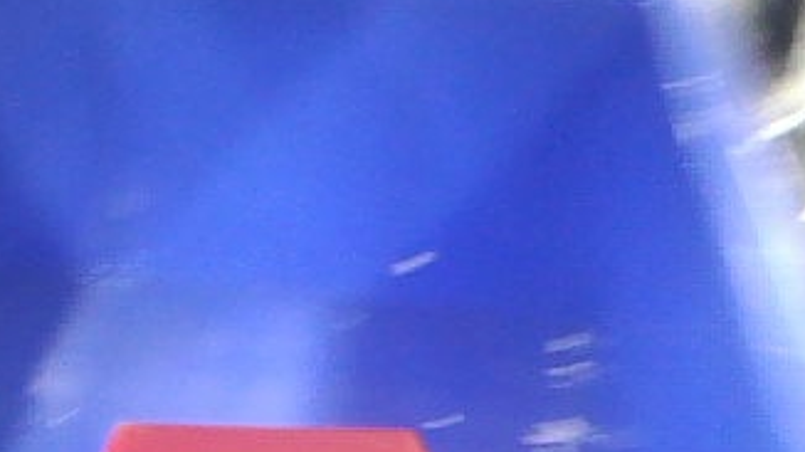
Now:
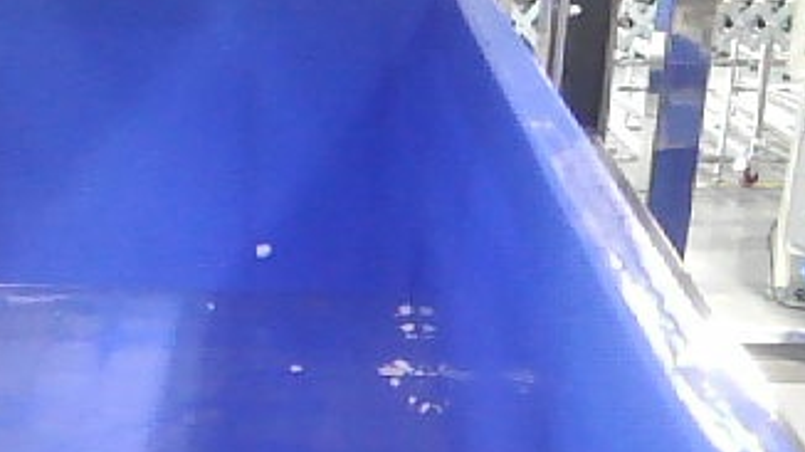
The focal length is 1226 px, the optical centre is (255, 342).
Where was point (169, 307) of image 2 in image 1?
[308, 319]
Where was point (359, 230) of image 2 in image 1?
[523, 249]
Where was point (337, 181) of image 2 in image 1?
[503, 197]
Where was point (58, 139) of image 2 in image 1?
[193, 138]
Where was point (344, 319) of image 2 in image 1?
[499, 351]
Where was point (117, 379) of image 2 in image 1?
[250, 426]
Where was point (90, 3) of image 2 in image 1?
out of view
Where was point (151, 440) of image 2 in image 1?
out of view
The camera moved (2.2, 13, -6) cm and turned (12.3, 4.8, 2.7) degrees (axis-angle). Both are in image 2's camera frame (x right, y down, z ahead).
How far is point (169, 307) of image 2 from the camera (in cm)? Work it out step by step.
Match in image 1: (308, 319)
Lens distortion: small
With the camera's turn undone = (308, 319) rotated by (-12.3, -4.8, -2.7) degrees = (210, 585)
Disparity in y = 585 - 307 = 278 px
Pixels from centre = 585 - 342 = 243 px
Depth = (focal length * move down - pixels from centre * move ahead) / disparity = (1226 * 13 - 243 * (-6)) / 278 = (15938 - (-1458)) / 278 = 17396 / 278 = 62.6 cm
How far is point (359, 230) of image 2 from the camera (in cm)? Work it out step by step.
Match in image 1: (523, 249)
Lens distortion: small
With the camera's turn undone = (523, 249) rotated by (-12.3, -4.8, -2.7) degrees = (420, 503)
Disparity in y = 503 - 230 = 273 px
Pixels from centre = 503 - 342 = 161 px
Depth = (focal length * move down - pixels from centre * move ahead) / disparity = (1226 * 13 - 161 * (-6)) / 273 = (15938 - (-966)) / 273 = 16904 / 273 = 61.9 cm
